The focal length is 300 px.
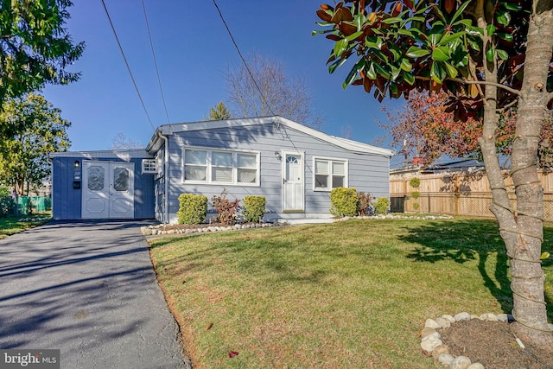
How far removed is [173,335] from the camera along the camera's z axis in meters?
2.46

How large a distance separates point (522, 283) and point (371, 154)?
10.6 meters

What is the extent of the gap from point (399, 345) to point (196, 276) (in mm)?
2533

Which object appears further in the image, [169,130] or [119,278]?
[169,130]

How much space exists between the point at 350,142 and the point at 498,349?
10.1 metres

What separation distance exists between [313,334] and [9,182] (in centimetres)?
2204

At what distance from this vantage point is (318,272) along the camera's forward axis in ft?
12.1

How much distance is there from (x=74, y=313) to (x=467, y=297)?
381cm

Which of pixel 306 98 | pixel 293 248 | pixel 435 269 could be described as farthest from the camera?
pixel 306 98

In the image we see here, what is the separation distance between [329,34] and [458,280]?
10.00 feet

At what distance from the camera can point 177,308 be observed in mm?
2984

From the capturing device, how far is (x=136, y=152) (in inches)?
498

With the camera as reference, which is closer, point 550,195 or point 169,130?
point 169,130

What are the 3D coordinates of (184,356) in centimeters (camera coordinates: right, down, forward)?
(-67, 125, 215)

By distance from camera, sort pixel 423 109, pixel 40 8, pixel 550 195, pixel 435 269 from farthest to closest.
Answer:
pixel 423 109
pixel 550 195
pixel 40 8
pixel 435 269

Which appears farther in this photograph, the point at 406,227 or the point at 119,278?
the point at 406,227

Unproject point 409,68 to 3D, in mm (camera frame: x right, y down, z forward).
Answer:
(813, -705, 1808)

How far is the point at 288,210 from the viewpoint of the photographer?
10305 mm

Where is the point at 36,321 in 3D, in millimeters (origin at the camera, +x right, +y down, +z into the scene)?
(-2182, 1250, 2701)

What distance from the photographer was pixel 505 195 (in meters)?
1.99

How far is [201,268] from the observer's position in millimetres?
4117

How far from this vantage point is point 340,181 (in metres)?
11.4

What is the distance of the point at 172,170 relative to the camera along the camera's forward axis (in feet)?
28.6
